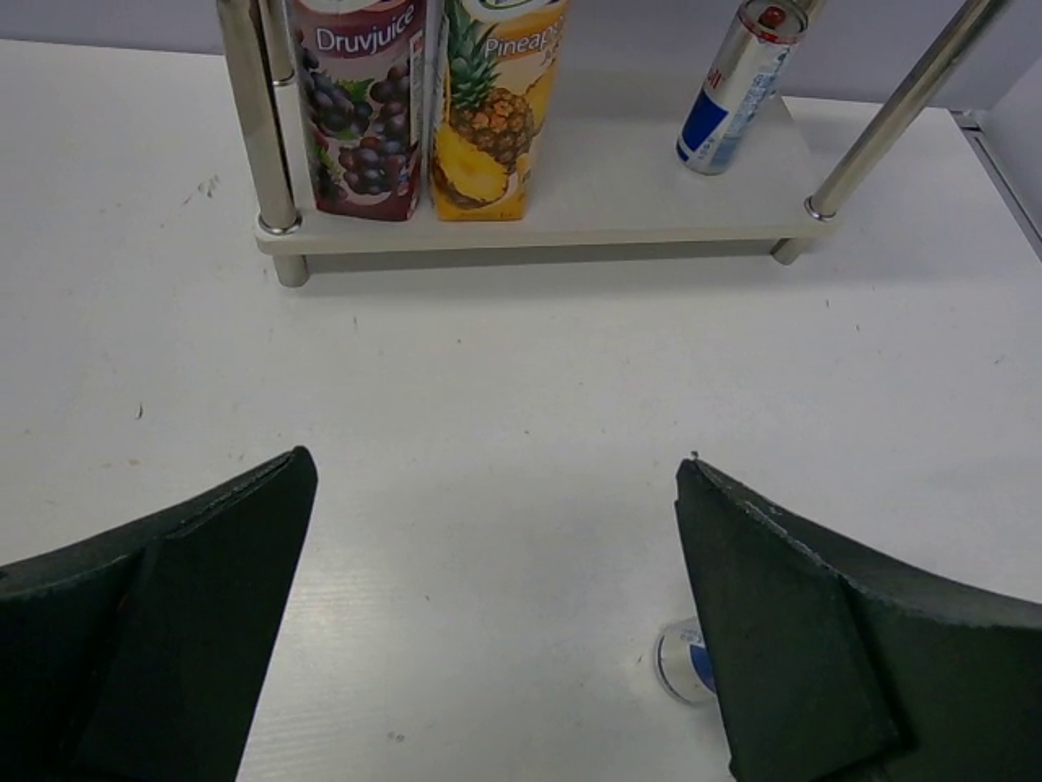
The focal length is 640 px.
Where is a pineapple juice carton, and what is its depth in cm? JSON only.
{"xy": [497, 48], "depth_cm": 35.4}
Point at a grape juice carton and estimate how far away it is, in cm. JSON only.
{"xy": [360, 48], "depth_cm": 34.1}
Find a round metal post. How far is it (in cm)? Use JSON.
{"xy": [950, 52], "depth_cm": 42.0}
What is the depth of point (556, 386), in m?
0.508
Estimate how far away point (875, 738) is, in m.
0.068
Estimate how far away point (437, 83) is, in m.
0.395
